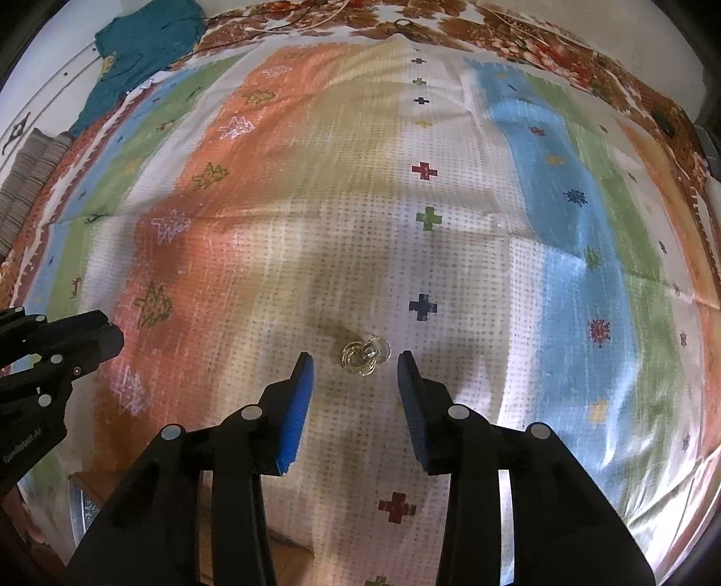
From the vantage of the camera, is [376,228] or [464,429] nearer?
[464,429]

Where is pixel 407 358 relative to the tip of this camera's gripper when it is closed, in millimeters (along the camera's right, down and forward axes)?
(19, -10, -16)

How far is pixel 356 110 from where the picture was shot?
0.228 m

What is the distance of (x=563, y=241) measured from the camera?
16.4 centimetres

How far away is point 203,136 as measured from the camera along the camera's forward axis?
0.229 m

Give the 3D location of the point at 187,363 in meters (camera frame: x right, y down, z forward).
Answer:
(-0.112, 0.044, 0.150)

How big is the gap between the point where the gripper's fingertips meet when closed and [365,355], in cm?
2.1

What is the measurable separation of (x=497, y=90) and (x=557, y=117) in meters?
0.091

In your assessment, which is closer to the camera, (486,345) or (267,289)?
(486,345)

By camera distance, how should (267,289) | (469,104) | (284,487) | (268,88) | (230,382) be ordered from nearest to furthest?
(284,487) → (230,382) → (267,289) → (469,104) → (268,88)

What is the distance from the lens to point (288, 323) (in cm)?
15.9

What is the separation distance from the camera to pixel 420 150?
0.659 ft

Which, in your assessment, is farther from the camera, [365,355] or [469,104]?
[469,104]

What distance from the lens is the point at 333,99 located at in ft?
0.786

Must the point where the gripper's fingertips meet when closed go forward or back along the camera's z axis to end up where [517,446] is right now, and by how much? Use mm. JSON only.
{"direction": "back", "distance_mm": 65}

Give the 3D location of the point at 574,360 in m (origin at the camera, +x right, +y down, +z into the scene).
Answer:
(0.143, 0.044, 0.139)

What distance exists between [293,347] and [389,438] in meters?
0.074

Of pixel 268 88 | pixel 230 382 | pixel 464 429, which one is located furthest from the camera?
pixel 268 88

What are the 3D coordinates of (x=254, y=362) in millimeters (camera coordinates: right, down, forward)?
(-61, 39, 151)

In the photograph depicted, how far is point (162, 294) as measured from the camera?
0.547 ft

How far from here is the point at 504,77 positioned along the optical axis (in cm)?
27.7

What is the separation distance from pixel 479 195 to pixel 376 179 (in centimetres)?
7.8

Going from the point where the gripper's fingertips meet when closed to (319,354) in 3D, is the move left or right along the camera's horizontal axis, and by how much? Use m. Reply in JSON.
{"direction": "left", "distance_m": 0.024}

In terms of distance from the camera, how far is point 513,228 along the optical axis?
0.537 ft

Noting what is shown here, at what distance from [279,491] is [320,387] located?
0.224 feet

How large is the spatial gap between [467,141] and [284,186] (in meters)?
0.164
